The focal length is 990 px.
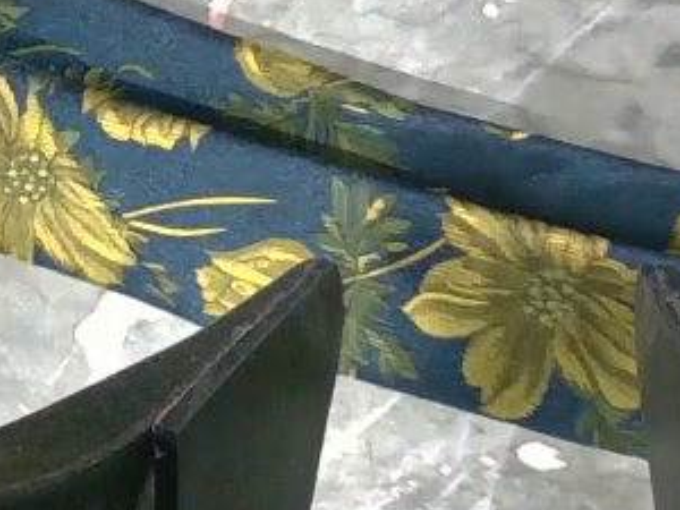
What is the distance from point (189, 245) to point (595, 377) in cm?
7.2

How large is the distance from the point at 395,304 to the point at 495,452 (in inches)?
1.50

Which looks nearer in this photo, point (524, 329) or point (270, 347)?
point (270, 347)

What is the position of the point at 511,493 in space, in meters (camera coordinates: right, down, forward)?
(0.033, 0.045, 0.186)

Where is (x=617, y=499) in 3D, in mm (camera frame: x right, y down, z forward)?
(51, 45, 179)

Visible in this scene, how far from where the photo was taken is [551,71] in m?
0.158

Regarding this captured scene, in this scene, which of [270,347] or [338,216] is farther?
[338,216]

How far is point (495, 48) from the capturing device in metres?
0.160

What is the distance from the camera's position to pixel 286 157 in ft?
0.545

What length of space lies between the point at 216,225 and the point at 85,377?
0.055 meters

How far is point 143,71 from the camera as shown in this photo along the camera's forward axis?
176mm

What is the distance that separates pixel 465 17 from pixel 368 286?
48 millimetres

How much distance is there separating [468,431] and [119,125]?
0.271 ft

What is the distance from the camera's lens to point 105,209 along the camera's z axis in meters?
0.178

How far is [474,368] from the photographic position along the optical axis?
17.0cm

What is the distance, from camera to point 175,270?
17.8cm

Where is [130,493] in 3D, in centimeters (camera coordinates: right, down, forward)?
(-1.5, 1.7, 7.8)

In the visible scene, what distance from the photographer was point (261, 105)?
0.170 meters

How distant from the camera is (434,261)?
0.163 meters

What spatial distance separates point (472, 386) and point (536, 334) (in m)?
0.016
